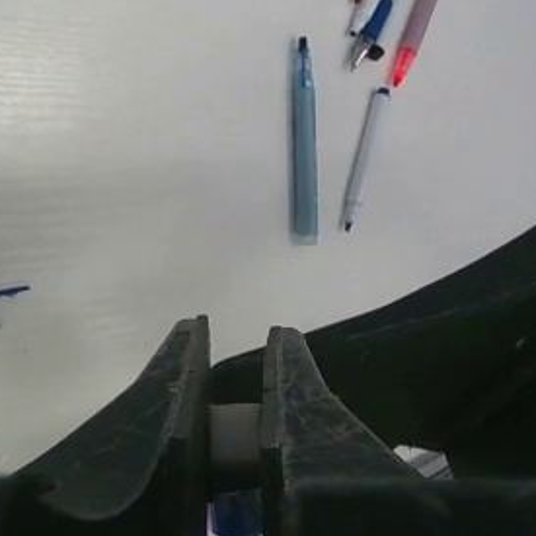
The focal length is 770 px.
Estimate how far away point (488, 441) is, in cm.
19.7
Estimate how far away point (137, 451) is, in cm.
8.5
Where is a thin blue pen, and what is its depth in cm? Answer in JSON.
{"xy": [303, 78], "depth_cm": 38.2}
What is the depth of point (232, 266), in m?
0.36
